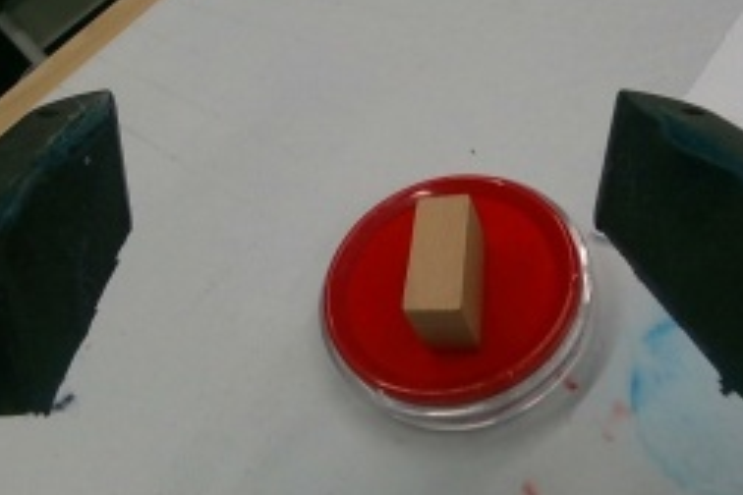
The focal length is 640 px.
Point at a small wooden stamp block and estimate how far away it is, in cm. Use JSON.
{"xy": [443, 269], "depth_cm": 16.1}
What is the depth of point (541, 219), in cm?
18.5
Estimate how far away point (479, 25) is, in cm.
27.8
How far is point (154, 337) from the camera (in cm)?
23.3
